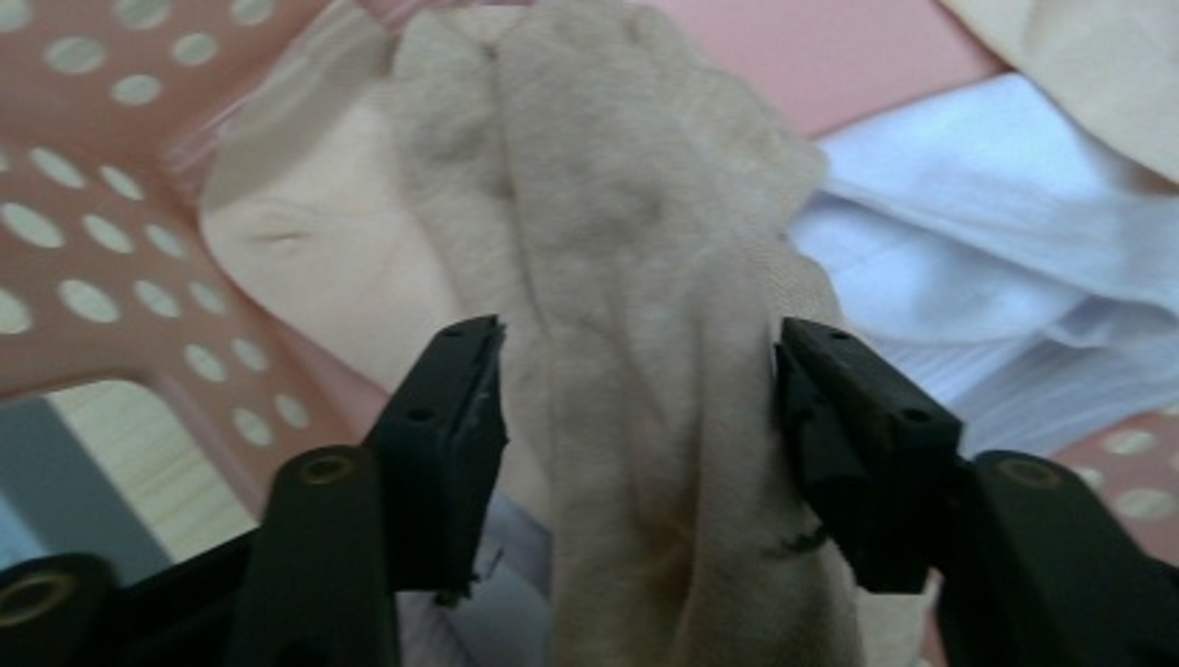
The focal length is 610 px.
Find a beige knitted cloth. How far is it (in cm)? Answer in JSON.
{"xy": [640, 251], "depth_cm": 10.4}
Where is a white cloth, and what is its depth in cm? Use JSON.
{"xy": [960, 262], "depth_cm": 13.4}
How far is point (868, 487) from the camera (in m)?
0.072
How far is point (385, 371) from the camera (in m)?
0.143
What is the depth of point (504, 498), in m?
0.137
